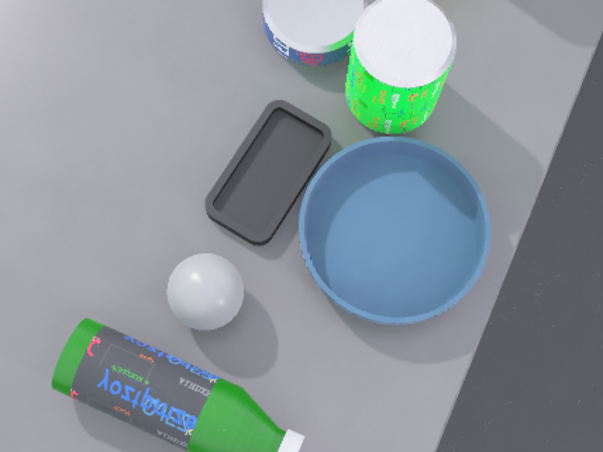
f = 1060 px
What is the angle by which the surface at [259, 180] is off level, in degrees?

0°

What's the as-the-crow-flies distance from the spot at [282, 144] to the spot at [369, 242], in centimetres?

10.5cm

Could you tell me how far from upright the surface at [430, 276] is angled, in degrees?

90°

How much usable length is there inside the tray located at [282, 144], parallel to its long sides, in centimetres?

9.8cm

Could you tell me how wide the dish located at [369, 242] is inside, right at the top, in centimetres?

13.7cm

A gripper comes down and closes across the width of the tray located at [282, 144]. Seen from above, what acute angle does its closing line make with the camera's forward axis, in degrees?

59°

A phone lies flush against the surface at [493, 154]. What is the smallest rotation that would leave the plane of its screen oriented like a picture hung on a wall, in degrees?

90°

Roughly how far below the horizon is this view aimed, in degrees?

76°

